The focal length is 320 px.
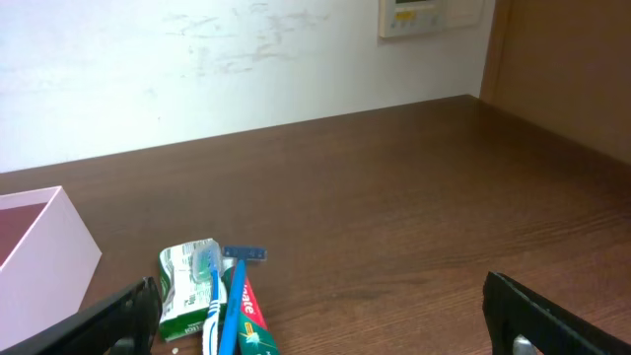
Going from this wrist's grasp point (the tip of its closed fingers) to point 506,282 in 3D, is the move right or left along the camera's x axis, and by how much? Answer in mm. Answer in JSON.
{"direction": "right", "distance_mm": 51}

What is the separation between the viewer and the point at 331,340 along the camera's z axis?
0.841 ft

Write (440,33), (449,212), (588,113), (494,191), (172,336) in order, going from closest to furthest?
(172,336) < (449,212) < (494,191) < (588,113) < (440,33)

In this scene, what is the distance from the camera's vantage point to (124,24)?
18.82 inches

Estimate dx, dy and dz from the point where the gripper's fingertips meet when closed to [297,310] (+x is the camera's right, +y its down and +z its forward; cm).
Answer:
(-1.3, 8.3, 18.7)

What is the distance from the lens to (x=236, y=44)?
0.535 metres

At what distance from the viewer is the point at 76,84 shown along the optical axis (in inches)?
19.70

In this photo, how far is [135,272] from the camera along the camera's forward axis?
0.331 m

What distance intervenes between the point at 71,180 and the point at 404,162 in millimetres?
523

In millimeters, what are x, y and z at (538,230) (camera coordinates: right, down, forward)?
(246, 58, 345)

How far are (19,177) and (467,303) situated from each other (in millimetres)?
671

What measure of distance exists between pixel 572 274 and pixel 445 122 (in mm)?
359

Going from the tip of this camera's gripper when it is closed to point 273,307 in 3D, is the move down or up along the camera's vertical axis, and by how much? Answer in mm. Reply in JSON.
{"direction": "down", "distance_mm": 82}

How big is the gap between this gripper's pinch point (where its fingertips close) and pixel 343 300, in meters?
0.209

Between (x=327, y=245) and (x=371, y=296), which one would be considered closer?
(x=371, y=296)

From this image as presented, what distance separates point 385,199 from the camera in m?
0.409

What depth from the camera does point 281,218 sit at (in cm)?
39.1

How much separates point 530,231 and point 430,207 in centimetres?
10.6

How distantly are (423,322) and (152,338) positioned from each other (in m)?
0.234

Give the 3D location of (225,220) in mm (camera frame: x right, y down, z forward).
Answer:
(-108, 54, 394)

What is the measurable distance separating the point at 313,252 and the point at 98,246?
25.2 centimetres

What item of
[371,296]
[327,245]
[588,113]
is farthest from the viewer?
[588,113]

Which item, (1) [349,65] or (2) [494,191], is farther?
(1) [349,65]

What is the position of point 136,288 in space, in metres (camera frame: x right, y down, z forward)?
(-0.047, 0.030, 0.084)

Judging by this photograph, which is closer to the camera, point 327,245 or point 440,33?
point 327,245

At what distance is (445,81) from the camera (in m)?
0.686

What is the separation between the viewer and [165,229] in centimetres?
38.7
